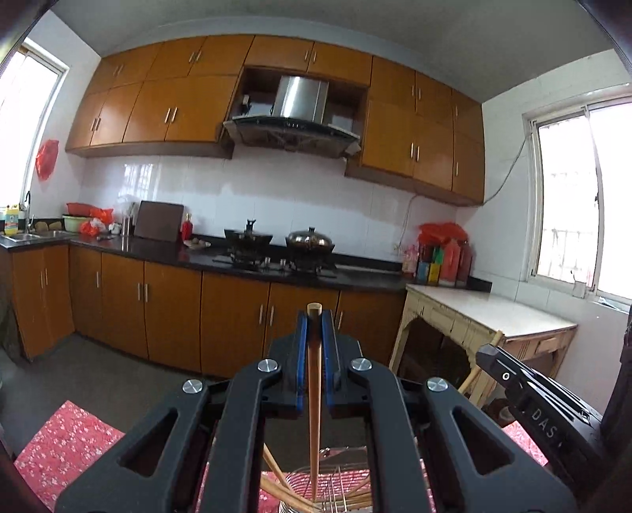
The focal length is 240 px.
<question>Which of the spot at (156, 355) and the spot at (281, 212) is at the greater distance from the camera?</question>
<answer>spot at (281, 212)</answer>
<question>does the spot at (412, 94) exceed 3 metres in distance from the camera</question>
<answer>No</answer>
<question>How far does the camera sit from the spot at (309, 259), in meters? Number only.</question>
<answer>1.54</answer>
<question>Find the depth of the spot at (429, 143). (in meters) Number only.</question>
<answer>1.50</answer>
<question>How far does the spot at (293, 247) lie from the point of view of this shot, in meters? Number only.</question>
<answer>1.49</answer>
<question>Can you tell if the spot at (268, 53) is more than 2 metres away from the camera?</question>
<answer>No</answer>
<question>Kindly provide the distance between the spot at (429, 143) and the spot at (156, 355). (in meters) Number only.</question>
<answer>2.36</answer>
